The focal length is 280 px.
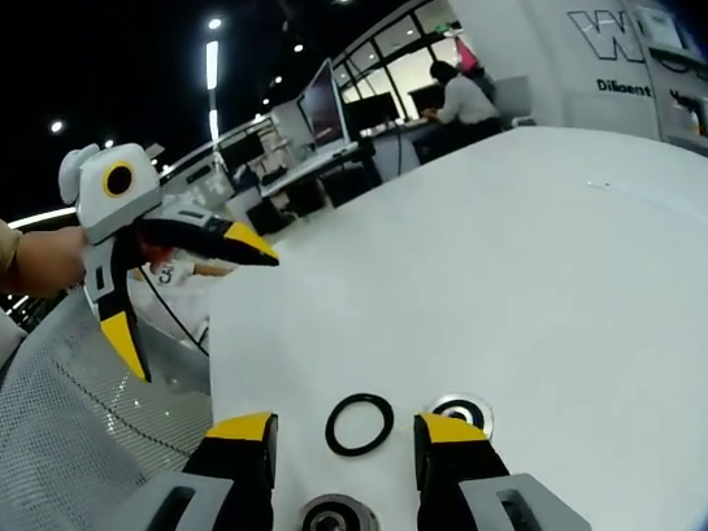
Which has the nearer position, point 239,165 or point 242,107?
point 239,165

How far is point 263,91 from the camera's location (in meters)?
3.447

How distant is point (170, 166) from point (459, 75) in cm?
418.4

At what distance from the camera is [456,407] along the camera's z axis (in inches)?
5.02

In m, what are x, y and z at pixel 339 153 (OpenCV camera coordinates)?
(-0.032, -0.262, 0.606)

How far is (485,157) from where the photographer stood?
1.873 ft

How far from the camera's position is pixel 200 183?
144.33 inches

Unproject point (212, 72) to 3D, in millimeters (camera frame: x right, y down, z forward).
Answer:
(-1465, -2081, 2085)

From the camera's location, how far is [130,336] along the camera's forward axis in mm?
122

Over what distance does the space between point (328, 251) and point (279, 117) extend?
453.3cm

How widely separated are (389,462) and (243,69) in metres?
3.908

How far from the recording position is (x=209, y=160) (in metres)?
3.726

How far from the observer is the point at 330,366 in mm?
217

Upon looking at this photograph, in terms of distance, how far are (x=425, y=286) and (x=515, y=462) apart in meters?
0.183

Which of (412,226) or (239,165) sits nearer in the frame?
(412,226)

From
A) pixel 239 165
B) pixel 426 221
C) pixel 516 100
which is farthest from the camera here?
pixel 239 165

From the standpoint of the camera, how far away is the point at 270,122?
3993 millimetres
